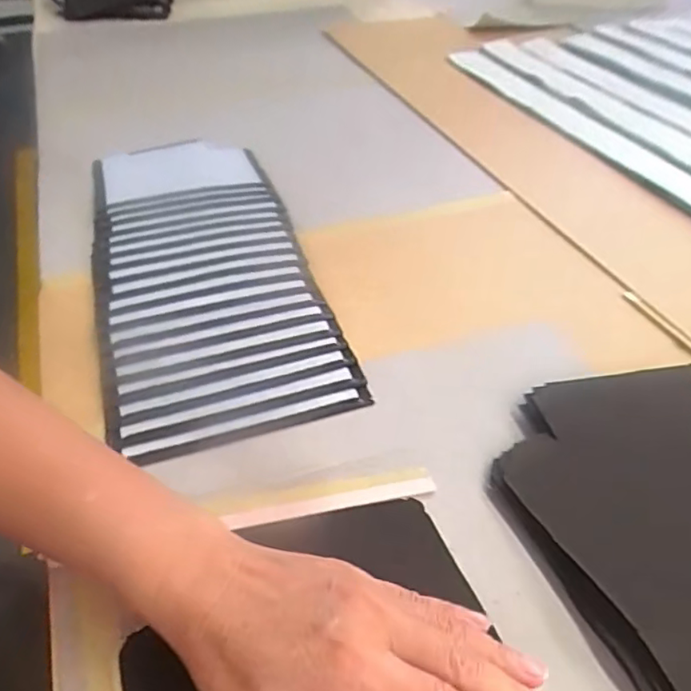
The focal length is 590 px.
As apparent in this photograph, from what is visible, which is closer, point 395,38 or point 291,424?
point 291,424

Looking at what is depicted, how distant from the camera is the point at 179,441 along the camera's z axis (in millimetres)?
373

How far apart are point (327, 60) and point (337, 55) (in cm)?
4.1

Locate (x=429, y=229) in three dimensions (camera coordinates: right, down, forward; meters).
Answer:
(0.088, -0.122, 0.617)

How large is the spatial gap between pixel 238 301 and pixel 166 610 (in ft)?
0.851

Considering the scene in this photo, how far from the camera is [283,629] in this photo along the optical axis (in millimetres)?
238

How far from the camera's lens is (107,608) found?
0.295 m

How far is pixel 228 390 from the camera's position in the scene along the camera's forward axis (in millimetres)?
400

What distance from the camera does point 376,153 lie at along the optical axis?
40.44 inches

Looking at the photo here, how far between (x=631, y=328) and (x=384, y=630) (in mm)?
455

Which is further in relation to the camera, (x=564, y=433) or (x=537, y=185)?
(x=537, y=185)

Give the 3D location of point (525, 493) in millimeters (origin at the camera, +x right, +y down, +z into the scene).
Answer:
(104, 85, 338)

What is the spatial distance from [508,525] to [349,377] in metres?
0.146

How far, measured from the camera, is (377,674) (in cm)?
22.9

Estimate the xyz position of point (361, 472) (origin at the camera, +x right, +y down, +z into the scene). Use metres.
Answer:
(0.010, 0.078, 0.362)

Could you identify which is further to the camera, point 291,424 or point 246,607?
point 291,424

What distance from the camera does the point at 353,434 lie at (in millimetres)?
385

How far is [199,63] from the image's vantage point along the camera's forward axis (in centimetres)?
102.9

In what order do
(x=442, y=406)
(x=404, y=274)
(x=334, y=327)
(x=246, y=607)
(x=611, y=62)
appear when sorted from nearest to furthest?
(x=246, y=607) → (x=442, y=406) → (x=334, y=327) → (x=611, y=62) → (x=404, y=274)

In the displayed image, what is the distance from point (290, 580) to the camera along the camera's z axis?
25.7 cm

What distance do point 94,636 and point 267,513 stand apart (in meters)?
0.104

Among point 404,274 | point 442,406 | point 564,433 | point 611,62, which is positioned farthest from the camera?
point 404,274
